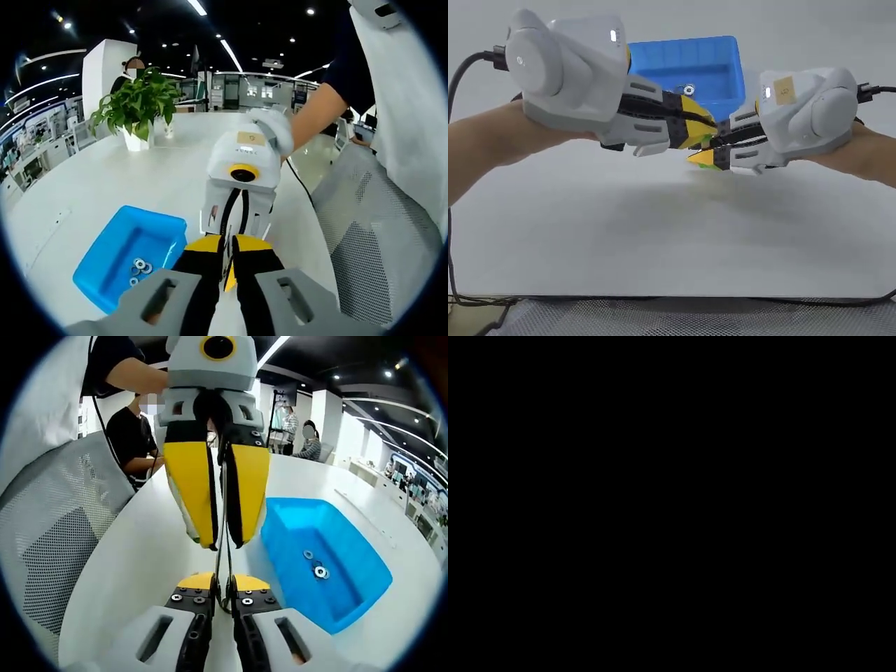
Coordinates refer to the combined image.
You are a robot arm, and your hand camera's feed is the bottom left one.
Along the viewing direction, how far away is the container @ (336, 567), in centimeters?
14.3cm.

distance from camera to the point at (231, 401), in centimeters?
9.3cm.

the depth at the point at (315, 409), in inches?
117.1in.

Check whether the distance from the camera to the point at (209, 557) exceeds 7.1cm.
Yes.

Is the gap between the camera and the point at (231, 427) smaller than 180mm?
Yes.

